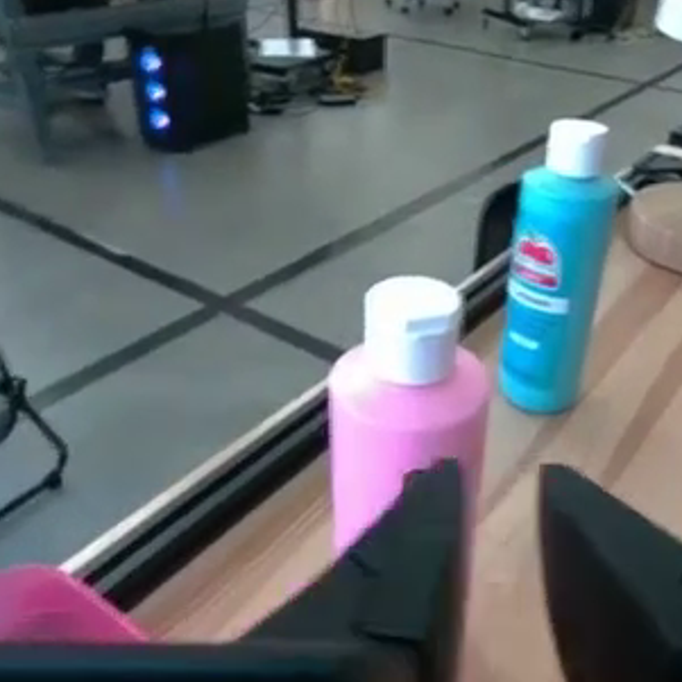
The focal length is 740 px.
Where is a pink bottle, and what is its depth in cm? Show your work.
Position in the image: (406, 384)
Endpoints: (329, 414), (486, 414)
Size in pixels = 486 − 329 = 157 px
Real size ≈ 4.7 cm
Depth = focal length × real size ÷ size in pixels = 740 × 4.7 ÷ 157 = 22.2 cm
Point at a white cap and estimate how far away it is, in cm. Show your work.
Position in the image: (411, 304)
Endpoints: (409, 384), (414, 278)
Size in pixels = √((414 − 409)² + (384 − 278)²) = 106 px
Real size ≈ 3.1 cm
Depth = focal length × real size ÷ size in pixels = 740 × 3.1 ÷ 106 = 21.6 cm
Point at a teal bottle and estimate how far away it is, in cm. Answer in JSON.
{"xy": [567, 191], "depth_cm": 36.3}
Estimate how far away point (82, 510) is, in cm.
148.8
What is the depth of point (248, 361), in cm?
196.5
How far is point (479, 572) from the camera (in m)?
0.336
